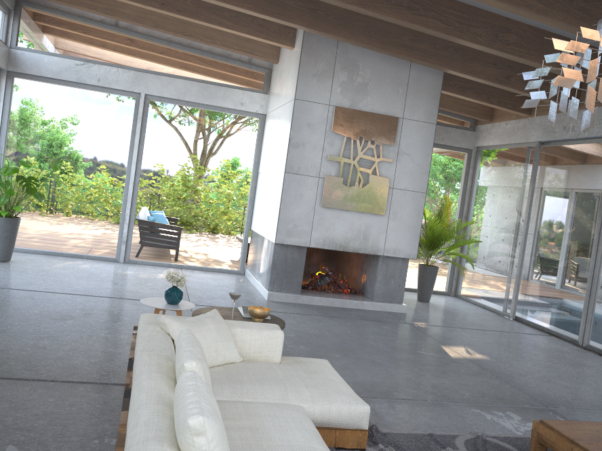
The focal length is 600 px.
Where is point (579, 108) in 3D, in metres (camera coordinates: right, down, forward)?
(3.79, -1.59, 8.13)

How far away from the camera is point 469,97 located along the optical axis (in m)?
8.93

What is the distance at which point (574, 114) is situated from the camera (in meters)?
2.83

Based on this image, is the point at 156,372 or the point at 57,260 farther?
the point at 57,260

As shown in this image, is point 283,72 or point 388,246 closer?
point 388,246

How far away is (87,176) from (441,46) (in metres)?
5.60

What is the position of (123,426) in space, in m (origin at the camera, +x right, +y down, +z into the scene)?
(-0.72, 0.82, 2.46)

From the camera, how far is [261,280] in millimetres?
8648

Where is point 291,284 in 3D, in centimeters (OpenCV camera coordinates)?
(-13, 80, 817)

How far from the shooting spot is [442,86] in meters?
8.81

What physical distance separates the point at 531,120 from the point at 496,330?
10.9 feet

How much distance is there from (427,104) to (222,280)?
3.95 m

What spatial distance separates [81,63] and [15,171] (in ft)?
7.86

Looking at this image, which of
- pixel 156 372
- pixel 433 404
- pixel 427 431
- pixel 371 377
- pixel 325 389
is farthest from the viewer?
pixel 371 377

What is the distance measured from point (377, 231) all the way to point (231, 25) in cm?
341

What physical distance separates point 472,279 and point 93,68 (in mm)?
7098

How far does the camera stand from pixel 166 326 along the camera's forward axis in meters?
3.66

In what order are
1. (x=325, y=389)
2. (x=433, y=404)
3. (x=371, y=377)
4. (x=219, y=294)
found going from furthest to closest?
(x=219, y=294) > (x=371, y=377) > (x=433, y=404) > (x=325, y=389)

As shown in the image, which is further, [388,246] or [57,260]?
[57,260]

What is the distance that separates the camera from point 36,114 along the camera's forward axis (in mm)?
9121

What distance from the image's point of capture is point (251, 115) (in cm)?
983

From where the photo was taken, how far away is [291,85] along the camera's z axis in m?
8.12

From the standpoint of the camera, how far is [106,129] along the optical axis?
936 cm
